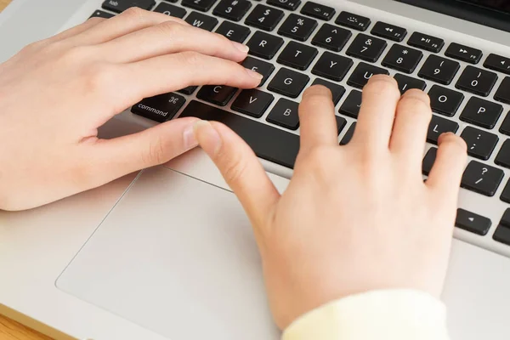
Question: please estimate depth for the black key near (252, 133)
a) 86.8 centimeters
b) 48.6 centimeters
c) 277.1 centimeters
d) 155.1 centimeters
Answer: b

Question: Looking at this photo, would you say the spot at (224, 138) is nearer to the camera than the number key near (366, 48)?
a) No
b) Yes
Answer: b

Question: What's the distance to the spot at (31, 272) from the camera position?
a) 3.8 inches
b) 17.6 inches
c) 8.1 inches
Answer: b

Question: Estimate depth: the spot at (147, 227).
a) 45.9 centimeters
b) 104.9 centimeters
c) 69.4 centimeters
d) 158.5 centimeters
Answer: a

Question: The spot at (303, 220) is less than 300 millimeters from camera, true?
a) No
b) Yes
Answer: a

